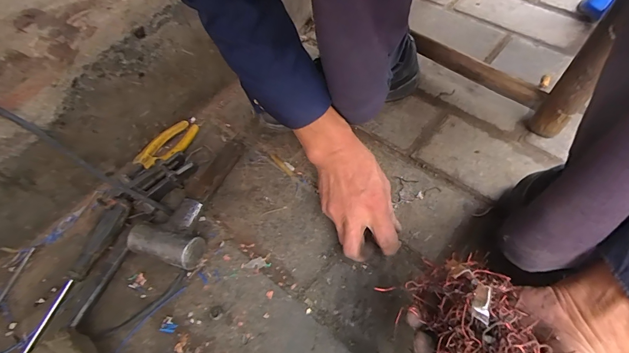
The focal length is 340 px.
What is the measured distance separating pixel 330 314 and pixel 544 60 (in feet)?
1.935

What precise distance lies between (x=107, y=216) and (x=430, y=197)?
43.0 cm

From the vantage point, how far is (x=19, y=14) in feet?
1.552

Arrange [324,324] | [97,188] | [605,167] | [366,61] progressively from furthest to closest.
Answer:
1. [97,188]
2. [324,324]
3. [366,61]
4. [605,167]

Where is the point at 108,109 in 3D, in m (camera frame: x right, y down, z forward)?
(-0.281, -0.092, 0.471)

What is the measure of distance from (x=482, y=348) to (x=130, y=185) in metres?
0.462

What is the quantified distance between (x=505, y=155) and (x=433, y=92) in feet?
0.524

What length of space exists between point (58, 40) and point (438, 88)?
22.23 inches

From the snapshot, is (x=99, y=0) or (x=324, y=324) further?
(x=99, y=0)

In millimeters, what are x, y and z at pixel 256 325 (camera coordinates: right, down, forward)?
(-66, 171, 396)

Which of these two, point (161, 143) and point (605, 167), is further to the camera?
point (161, 143)

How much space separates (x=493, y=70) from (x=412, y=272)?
0.342 meters

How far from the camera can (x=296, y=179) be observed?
1.665 feet

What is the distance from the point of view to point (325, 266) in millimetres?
430

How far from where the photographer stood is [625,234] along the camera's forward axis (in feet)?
0.810

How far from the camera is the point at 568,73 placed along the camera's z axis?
17.77 inches

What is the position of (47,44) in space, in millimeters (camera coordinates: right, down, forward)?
(-343, -170, 442)

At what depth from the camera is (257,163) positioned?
52.3cm

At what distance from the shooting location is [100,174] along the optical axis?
51.3cm

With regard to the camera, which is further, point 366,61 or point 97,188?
point 97,188

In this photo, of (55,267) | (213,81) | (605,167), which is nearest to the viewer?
(605,167)

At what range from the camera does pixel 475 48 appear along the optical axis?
2.115 feet

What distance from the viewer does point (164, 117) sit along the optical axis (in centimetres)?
54.7
